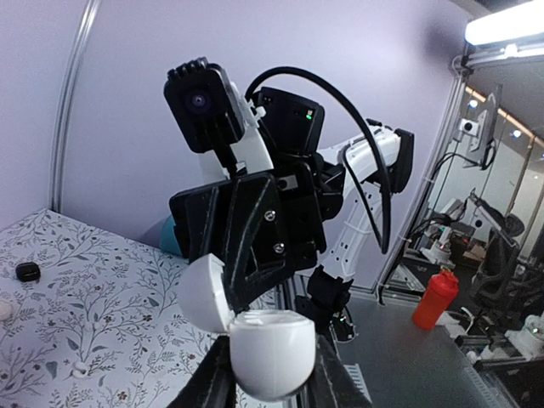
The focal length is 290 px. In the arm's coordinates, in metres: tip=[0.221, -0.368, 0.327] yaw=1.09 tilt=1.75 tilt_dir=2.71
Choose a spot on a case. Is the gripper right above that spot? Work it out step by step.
Case: pixel (272, 340)
Where the gripper would land: (270, 346)
Offset right in the image ≈ -0.005 m
Offset up in the image ≈ -0.015 m, after correcting for the viewing angle (in raw pixels, the point is above the landing spot)
Image right, in the arm's axes = (cos(yaw), sin(yaw)) = (cos(1.09), sin(1.09)) = (0.462, 0.887)
Image up, in the arm's axes = (-sin(yaw), cos(yaw)) = (-0.887, 0.462)
Move = offset right * image right + offset up * image up = -0.005 * (0.462, 0.887) + (-0.015) * (-0.887, 0.462) = (0.011, -0.011) m
Goal = tip + move = (0.221, -0.368) + (0.011, -0.011) = (0.232, -0.379) m
Distance to move = sqrt(0.011^2 + (-0.011)^2) = 0.016 m
Lined up (within 0.02 m)? 0.016 < 0.02, so yes
